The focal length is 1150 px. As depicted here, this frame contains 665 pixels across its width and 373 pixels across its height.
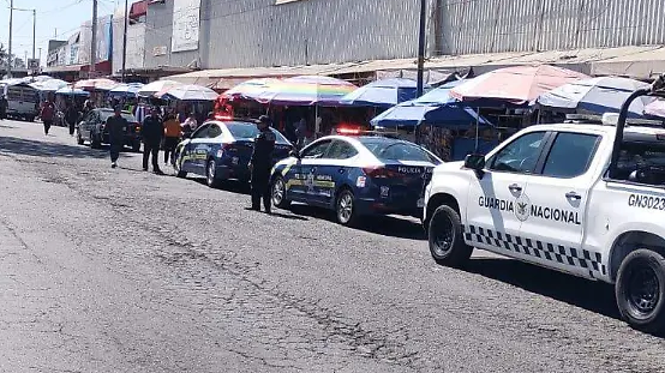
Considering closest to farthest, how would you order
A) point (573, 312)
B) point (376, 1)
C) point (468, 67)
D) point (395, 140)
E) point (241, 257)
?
1. point (573, 312)
2. point (241, 257)
3. point (395, 140)
4. point (468, 67)
5. point (376, 1)

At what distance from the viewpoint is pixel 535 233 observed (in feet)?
37.7

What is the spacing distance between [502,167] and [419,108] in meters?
9.11

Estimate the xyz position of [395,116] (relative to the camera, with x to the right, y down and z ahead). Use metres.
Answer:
(1.17, -1.30, 21.49)

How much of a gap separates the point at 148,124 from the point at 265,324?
1951 cm

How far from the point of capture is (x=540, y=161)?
11.7 meters

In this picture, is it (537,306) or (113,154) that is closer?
(537,306)

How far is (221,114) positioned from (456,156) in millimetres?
13773

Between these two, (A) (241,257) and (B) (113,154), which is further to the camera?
(B) (113,154)

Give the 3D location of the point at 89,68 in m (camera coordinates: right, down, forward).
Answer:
(-15.48, -7.49, 73.49)

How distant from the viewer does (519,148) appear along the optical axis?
12255 millimetres

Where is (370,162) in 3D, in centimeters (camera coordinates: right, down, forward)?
(58, -37, 1766)

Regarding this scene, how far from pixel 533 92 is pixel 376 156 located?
2.77 metres

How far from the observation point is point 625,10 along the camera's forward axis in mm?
23883

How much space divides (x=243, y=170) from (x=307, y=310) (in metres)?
14.0

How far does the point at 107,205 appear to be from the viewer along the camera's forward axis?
18.1 m

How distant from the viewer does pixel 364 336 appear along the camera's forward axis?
888cm

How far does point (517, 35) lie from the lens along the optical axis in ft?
90.5

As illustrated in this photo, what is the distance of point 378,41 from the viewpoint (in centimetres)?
3480

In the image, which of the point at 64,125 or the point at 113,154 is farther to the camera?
the point at 64,125

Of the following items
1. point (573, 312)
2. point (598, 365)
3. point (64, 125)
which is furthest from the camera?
point (64, 125)

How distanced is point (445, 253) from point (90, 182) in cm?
1114

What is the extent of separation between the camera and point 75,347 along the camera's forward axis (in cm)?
797
